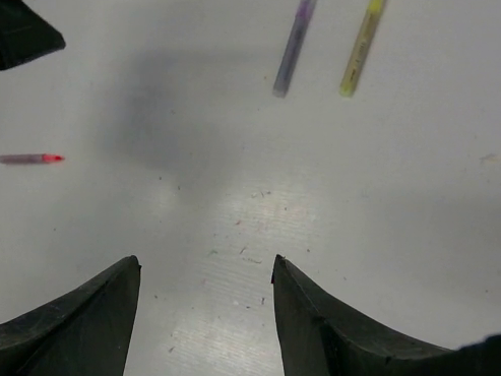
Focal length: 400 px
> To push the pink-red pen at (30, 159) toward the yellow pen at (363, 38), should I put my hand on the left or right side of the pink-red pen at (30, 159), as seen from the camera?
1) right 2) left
2)
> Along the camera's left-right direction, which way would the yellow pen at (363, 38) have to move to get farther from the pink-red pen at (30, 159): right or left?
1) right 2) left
1)
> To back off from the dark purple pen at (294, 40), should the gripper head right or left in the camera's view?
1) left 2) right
1)
